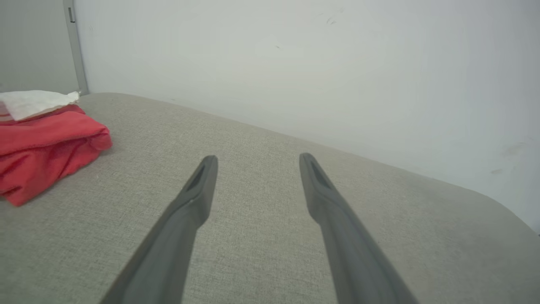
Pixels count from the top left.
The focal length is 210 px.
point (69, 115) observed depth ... 25.6 cm
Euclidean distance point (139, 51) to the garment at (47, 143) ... 46.3 cm
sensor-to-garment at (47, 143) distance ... 20.7 cm
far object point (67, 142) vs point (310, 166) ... point (67, 142)
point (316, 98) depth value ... 59.3 cm
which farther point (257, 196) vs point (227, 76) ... point (227, 76)
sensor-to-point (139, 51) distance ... 56.6 cm
